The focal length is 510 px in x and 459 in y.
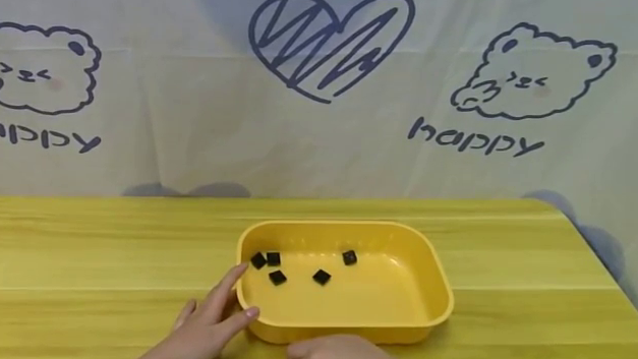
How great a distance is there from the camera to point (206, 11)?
52.4cm

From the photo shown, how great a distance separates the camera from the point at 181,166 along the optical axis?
72.8cm

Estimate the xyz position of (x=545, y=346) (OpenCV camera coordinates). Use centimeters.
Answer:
(25.9, 21.2, 66.3)

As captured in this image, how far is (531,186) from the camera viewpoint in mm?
841

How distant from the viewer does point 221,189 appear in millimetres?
779

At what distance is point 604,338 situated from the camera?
68.6 cm

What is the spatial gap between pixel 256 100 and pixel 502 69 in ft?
1.015

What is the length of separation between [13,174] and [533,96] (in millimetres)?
737

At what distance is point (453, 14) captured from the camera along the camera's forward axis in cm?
58.8

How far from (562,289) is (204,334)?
0.473m

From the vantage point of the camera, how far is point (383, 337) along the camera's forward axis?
637mm

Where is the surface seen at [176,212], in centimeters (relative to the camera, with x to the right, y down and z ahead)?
(-21.4, 5.6, 75.7)

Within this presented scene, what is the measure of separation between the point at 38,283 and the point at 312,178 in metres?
0.410

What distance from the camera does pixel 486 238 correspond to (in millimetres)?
769

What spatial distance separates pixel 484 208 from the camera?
82.5cm

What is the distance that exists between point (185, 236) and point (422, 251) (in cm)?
32.2

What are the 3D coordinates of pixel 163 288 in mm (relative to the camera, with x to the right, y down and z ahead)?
(-197, 153, 645)

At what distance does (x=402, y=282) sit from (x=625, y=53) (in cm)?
41.2
